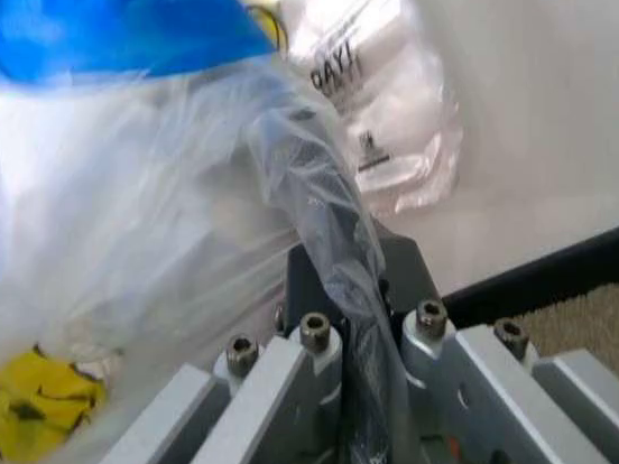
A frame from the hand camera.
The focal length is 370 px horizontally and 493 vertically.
(1) Which is nearer to the camera, would you say: the surface at <527, 402> or the surface at <518, 161>?
Solution: The surface at <527, 402> is nearer the lens.
(2) Which is nearer to the camera, would you say: the surface at <406, 22> or the surface at <514, 178>?
Solution: The surface at <406, 22> is nearer the lens.
(3) Which is nearer to the camera, would you say: the surface at <260, 402> or the surface at <373, 156>?
Solution: The surface at <260, 402> is nearer the lens.
